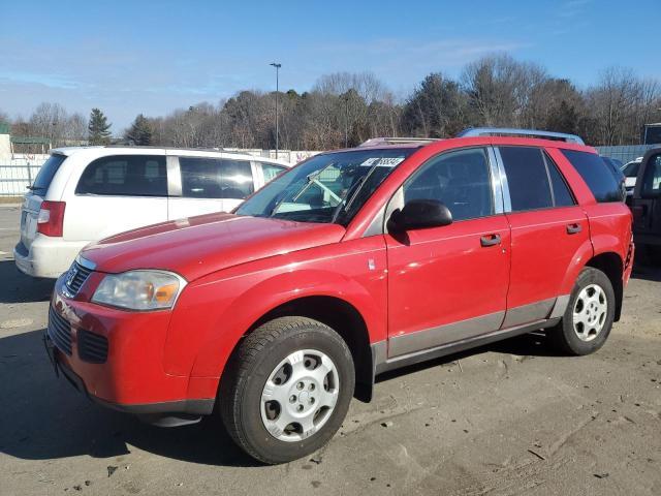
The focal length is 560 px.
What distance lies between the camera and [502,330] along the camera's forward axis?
412cm

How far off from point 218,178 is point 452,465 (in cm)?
521

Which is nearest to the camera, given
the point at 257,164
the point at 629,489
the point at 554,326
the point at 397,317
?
the point at 629,489

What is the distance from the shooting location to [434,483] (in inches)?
114

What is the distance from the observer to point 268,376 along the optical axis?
291 cm

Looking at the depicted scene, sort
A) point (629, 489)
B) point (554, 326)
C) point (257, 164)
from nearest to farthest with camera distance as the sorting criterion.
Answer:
point (629, 489)
point (554, 326)
point (257, 164)

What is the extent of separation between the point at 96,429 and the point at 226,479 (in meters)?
1.10

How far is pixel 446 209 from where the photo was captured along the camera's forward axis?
3.38 metres

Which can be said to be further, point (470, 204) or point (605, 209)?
point (605, 209)

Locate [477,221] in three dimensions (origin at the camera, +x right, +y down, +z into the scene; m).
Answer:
(1.03, -0.18, 3.88)

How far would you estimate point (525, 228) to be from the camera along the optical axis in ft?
13.4

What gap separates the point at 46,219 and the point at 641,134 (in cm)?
5540

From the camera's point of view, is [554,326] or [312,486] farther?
[554,326]

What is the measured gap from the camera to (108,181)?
6.52m

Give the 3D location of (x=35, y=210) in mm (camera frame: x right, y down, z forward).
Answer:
(-3381, -432, 6363)

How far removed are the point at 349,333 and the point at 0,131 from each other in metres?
74.2

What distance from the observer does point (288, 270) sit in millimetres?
3010

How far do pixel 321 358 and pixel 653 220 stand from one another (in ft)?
25.0

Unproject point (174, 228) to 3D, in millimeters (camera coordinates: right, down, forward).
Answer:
(-1051, -128, 3729)

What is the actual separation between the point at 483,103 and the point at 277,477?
198ft

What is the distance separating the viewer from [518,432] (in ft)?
11.3

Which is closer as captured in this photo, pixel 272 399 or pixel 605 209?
pixel 272 399

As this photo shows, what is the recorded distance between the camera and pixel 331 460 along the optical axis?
3.12m
